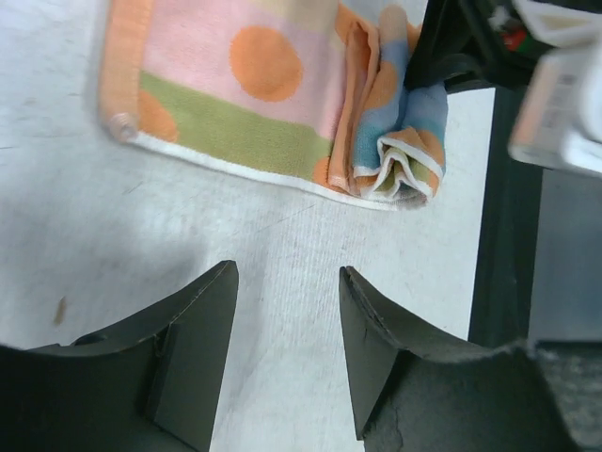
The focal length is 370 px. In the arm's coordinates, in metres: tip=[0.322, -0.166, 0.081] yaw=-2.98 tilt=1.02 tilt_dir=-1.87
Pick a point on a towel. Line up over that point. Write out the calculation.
Towel: at (275, 91)
Going straight down, the gripper lands at: (215, 258)
Error right in the image ≈ 0.039 m
Error up in the image ≈ 0.102 m
Image right, in the arm's axes = (cos(yaw), sin(yaw)) = (cos(-2.98), sin(-2.98)) = (-0.987, -0.161)
Image up, in the arm's axes = (-sin(yaw), cos(yaw)) = (0.161, -0.987)
Move = error right · image right + error up · image up = 0.039 · (-0.987, -0.161) + 0.102 · (0.161, -0.987) = (-0.022, -0.107) m
Goal = tip + move = (0.322, -0.166) + (-0.022, -0.107) = (0.300, -0.273) m
Distance to move = √((-0.022)² + (-0.107)²) = 0.109 m
Lined up before the move (within 0.02 m)? 0.109 ≥ 0.02, so no
